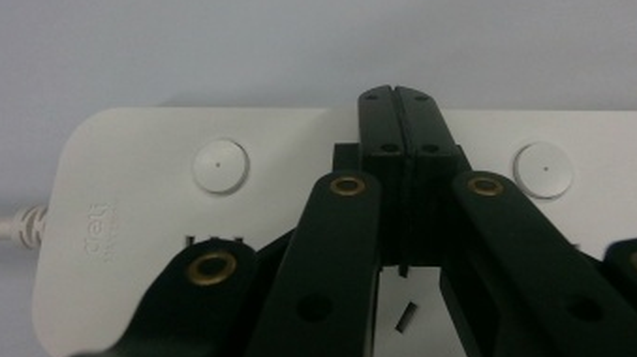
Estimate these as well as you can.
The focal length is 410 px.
Q1. I need the width of the round button at (542,166). [millimeters]
A1. approx. 15 millimetres

Q2. What's the depth to the power strip? [millimeters]
A2. approx. 109 millimetres

Q3. how far away is the round button at (542,166) from the camera in this shot
[millimeters]
A3. approx. 106 millimetres

